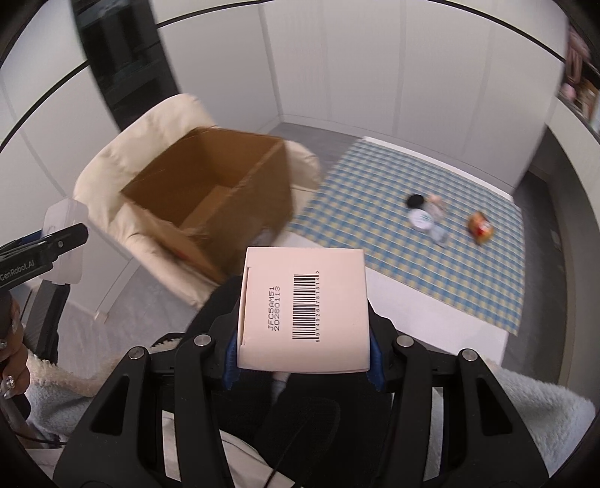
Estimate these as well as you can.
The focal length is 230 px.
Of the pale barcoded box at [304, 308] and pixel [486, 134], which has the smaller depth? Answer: the pale barcoded box at [304, 308]
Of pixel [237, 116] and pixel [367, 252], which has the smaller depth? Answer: pixel [367, 252]
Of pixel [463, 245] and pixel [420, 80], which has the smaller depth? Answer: pixel [463, 245]
